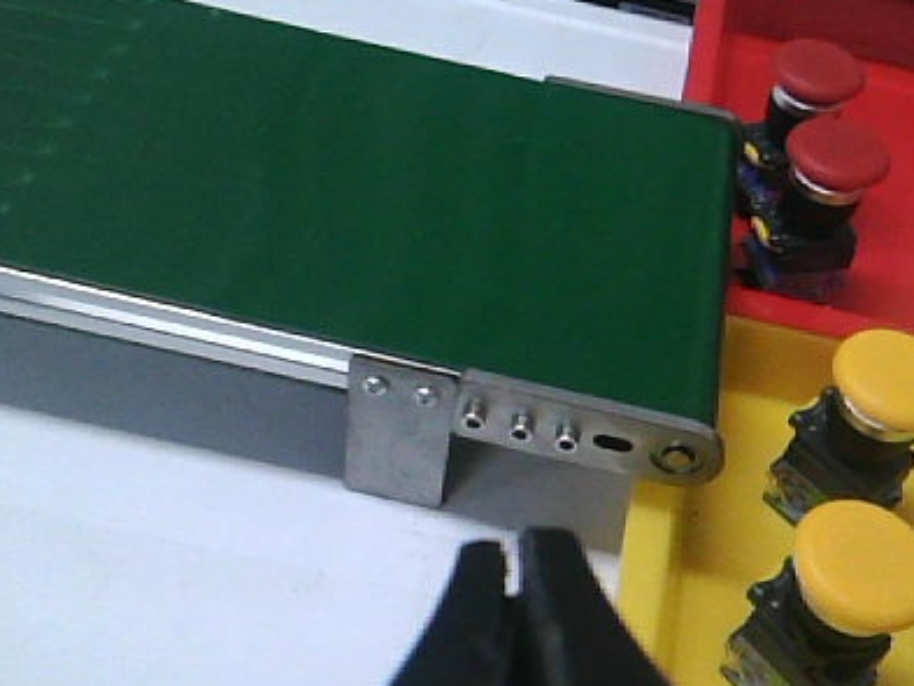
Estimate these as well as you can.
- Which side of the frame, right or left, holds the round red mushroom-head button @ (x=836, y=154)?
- Right.
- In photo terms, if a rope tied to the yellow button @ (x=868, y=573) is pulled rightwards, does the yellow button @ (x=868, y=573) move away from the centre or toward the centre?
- Away from the centre.
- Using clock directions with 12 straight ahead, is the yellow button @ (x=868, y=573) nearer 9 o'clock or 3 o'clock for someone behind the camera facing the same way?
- 3 o'clock.
